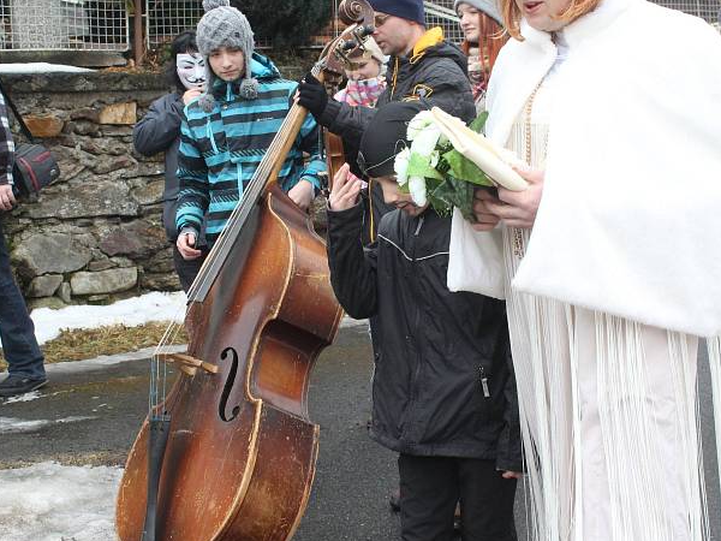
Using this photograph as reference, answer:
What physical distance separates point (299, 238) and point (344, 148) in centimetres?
35

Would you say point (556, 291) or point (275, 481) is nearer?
point (556, 291)

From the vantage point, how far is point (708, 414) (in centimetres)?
583

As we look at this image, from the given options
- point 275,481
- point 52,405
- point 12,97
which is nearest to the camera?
point 275,481

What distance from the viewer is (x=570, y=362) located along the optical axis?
271cm

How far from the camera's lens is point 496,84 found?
9.71ft

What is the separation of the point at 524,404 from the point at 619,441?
366 mm

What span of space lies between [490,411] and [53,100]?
6193mm

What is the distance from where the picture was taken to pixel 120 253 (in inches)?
339

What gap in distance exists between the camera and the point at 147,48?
922cm

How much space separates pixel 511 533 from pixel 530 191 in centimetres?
112

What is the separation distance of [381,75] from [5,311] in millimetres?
2776

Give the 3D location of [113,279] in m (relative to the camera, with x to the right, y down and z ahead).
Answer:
(-1.87, 0.07, 8.58)

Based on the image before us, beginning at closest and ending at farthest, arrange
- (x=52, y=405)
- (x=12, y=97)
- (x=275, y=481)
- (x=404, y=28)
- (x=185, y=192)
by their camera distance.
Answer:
(x=275, y=481)
(x=404, y=28)
(x=185, y=192)
(x=52, y=405)
(x=12, y=97)

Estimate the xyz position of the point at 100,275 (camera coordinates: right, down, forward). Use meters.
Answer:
(-1.96, 0.04, 8.53)

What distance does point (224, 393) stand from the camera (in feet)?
11.7

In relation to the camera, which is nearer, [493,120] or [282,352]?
[493,120]

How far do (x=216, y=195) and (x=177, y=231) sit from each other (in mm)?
766

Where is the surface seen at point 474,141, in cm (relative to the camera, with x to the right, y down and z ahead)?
(25, -29, 253)

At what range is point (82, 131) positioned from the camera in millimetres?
8540

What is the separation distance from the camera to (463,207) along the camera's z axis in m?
2.61

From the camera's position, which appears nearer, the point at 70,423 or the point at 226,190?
the point at 226,190

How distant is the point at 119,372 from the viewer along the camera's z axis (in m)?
7.06
